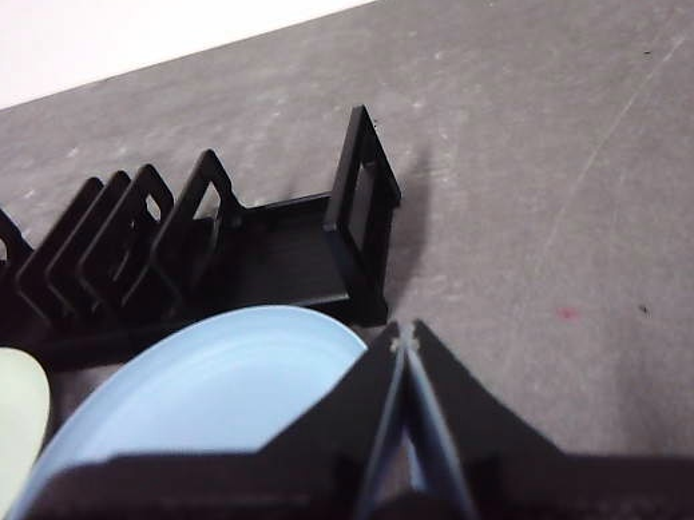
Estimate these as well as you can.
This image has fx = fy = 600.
Give the pixel coordinates of the blue plate. Write absent for anything that's not in the picture.

(210,389)

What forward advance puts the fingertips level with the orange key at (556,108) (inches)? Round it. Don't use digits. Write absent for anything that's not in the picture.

absent

